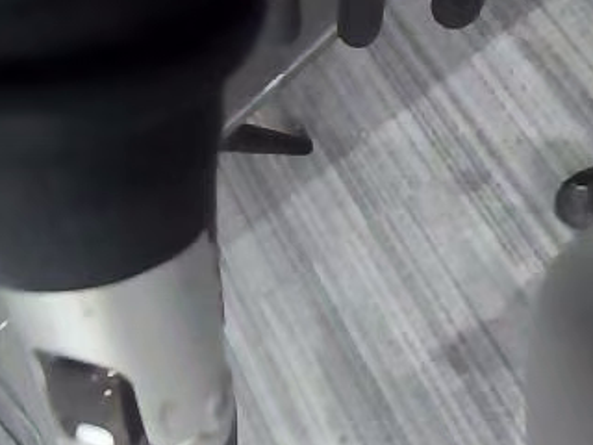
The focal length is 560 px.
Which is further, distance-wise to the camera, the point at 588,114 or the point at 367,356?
the point at 367,356

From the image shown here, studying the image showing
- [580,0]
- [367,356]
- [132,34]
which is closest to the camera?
[132,34]

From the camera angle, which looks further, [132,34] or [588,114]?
[588,114]

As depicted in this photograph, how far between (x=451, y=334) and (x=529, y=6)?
374 mm

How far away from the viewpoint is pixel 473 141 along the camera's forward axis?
0.636 metres

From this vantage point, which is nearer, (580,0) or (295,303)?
(580,0)

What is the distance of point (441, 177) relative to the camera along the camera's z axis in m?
0.654

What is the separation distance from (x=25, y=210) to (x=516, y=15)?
0.653 meters

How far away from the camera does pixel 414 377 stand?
26.62 inches

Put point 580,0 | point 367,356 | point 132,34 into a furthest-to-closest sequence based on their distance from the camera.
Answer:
point 367,356
point 580,0
point 132,34

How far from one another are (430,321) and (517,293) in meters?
0.102

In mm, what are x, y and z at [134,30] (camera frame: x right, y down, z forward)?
(-15, -17, 48)

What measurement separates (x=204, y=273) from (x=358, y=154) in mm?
652

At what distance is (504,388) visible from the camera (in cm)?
63.0

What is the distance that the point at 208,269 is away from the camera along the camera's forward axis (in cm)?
6.4

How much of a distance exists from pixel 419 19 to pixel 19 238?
0.670 m

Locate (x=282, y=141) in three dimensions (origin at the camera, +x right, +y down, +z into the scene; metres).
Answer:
(-0.017, -0.100, 0.677)

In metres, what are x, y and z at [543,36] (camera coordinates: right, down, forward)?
(0.265, -0.201, 0.594)

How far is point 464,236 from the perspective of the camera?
645 millimetres

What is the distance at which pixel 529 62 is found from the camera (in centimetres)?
60.3

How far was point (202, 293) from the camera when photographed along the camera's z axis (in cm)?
6.3

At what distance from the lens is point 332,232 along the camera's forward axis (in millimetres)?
722

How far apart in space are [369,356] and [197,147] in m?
0.668
